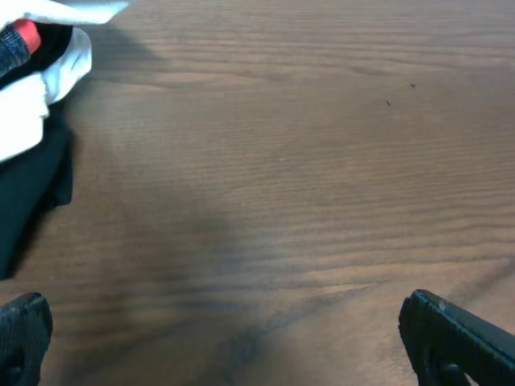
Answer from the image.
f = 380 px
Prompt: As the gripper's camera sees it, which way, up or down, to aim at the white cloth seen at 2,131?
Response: Up.

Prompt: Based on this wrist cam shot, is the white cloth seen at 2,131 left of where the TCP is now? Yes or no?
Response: Yes.

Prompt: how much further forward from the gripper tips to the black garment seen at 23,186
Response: About 10.3 centimeters.

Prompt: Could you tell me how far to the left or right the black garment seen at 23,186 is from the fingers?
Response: 10.6 centimeters left.

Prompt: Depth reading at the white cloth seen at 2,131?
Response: About 17.5 centimeters.

